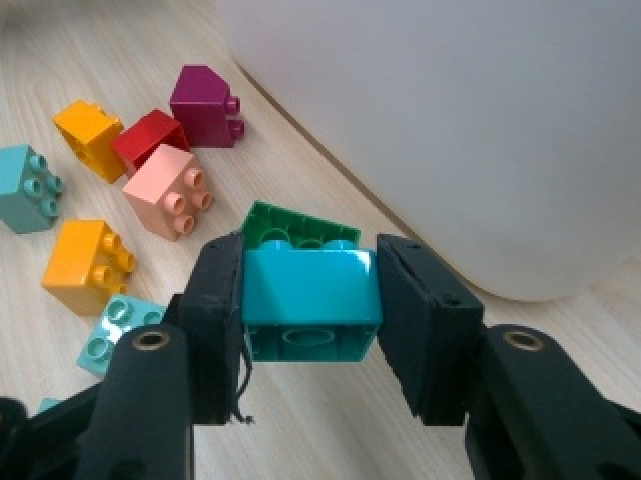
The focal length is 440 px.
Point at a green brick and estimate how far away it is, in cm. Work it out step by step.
Location: (299, 227)
Endpoints: (243, 226), (335, 223)
Span in pixels = √((335 - 243)² + (226 - 223)²) = 92 px
Physical span ≈ 3.9 cm
Depth = focal length · physical span / span in pixels = 440 · 3.9 / 92 = 18.7 cm
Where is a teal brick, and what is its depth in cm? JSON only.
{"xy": [309, 295], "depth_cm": 9.6}
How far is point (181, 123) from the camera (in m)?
0.231
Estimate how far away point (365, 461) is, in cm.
15.5
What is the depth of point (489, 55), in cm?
10.9
